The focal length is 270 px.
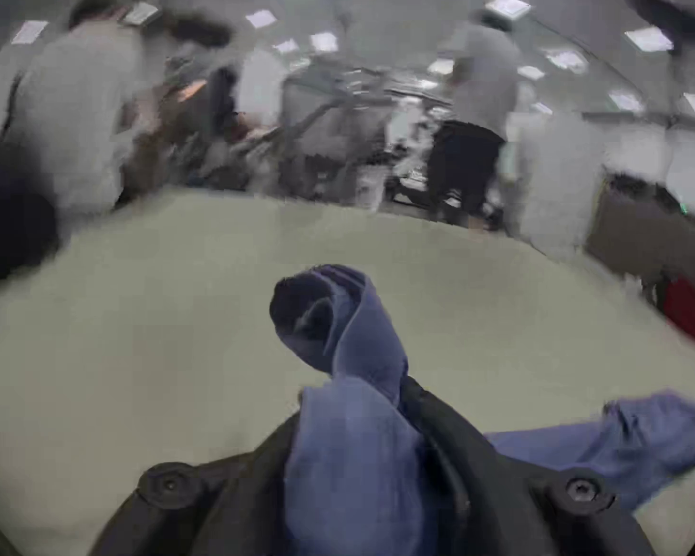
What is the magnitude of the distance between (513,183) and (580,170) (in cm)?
93.1

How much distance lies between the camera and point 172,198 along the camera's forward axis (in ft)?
2.96

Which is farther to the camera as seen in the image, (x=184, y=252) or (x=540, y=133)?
(x=540, y=133)

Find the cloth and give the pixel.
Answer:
(354, 467)

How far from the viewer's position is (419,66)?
18.344 feet

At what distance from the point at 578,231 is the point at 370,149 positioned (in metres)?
3.22

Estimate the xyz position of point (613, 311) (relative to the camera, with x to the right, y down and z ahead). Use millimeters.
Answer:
(687, 100, 473)

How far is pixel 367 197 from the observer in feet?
12.55

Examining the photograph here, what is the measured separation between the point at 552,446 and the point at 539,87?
8.38 metres

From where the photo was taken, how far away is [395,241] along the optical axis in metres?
0.73

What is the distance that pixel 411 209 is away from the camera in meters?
3.49

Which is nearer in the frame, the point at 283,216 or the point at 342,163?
the point at 283,216

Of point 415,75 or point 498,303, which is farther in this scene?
point 415,75

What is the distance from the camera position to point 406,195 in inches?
140.53

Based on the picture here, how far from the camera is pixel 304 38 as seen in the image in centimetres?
522.3

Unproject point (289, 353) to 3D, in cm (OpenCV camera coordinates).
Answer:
(-7.0, 9.0, 31.5)

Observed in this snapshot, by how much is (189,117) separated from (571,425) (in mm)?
1706

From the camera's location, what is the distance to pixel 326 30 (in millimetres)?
5083
